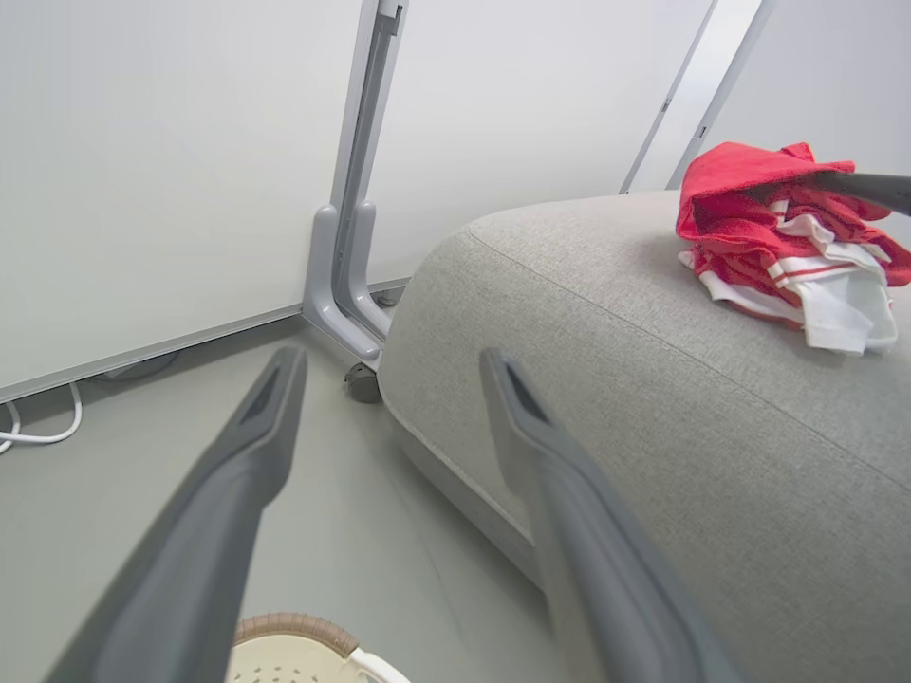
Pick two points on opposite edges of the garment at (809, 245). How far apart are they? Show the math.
Actual span ≈ 18.3 cm
Endpoints: (681, 196), (907, 283)
Apparent span = sqrt((907 - 681)^2 + (283 - 196)^2) = 242 px
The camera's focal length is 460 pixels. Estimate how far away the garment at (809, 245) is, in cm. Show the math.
Depth = focal length * actual span / apparent span = 460 * 18.3 / 242 = 34.8 cm
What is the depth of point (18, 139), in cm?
38.2
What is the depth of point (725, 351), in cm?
32.7
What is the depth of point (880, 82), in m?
0.987
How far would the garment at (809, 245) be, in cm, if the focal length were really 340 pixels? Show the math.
Depth = focal length * actual span / apparent span = 340 * 18.3 / 242 = 25.7 cm
